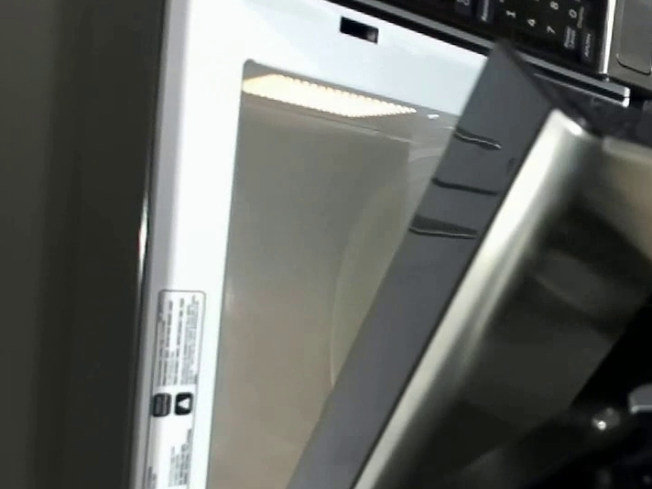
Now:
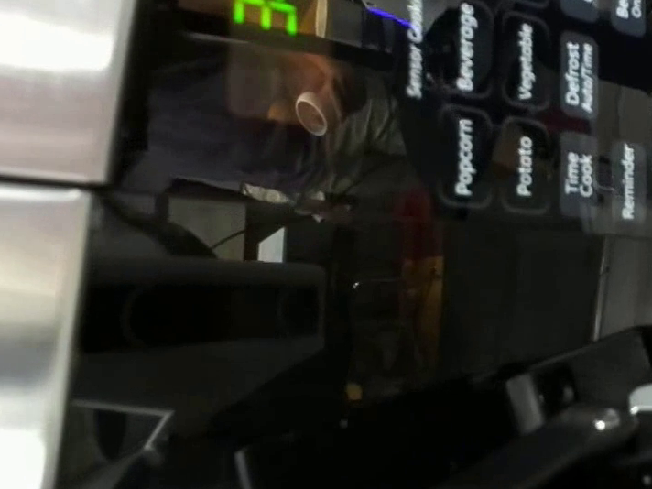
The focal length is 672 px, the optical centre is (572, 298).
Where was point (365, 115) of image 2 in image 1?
out of view
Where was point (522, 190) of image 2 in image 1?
out of view
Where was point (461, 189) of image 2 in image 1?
out of view
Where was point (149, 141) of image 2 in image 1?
out of view
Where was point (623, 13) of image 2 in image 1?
out of view
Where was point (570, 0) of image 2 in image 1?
out of view
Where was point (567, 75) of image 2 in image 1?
out of view
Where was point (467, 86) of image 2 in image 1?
out of view
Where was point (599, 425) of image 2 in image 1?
on the gripper
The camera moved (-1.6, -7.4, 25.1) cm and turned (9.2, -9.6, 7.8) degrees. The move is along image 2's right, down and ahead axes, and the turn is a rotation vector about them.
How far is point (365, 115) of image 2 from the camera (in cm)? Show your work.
In image 1: out of view, so can't triangulate
Estimated depth ≈ 14.1 cm
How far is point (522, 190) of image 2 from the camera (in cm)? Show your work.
In image 1: out of view, so can't triangulate
Estimated depth ≈ 16.0 cm
